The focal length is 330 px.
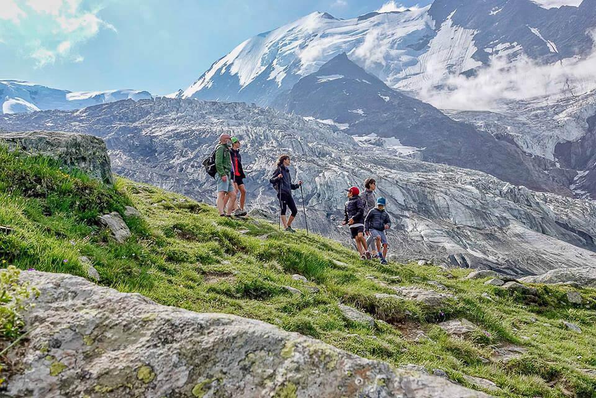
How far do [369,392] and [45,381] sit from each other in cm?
191

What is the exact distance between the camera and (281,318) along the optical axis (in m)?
6.27

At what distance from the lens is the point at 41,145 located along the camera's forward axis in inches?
344

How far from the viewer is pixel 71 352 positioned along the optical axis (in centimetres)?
215

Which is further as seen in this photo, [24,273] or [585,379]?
[585,379]

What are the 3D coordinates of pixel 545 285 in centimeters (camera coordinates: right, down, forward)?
(1074, 376, 1445)

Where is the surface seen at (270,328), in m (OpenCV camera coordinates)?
(-0.20, 0.97, 2.48)

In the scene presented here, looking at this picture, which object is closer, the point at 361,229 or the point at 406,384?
the point at 406,384

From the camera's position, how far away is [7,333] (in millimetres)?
2084

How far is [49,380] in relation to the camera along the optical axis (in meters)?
1.96

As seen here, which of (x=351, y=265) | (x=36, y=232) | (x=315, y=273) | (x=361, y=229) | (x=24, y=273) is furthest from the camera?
(x=361, y=229)

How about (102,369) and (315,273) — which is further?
(315,273)

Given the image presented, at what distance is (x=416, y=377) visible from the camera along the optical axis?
2.14 metres

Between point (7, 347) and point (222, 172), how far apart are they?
11703 mm

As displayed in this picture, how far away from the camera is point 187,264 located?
7828 mm

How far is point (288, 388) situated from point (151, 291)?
4.34 meters

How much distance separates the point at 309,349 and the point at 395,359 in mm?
4341

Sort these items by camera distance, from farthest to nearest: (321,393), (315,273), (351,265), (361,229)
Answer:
(361,229) > (351,265) > (315,273) > (321,393)

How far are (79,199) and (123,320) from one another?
656cm

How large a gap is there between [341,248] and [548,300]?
28.4 feet

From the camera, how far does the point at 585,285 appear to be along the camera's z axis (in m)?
17.8

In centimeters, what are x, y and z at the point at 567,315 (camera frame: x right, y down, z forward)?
(993, 429, 1226)

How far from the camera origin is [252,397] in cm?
202
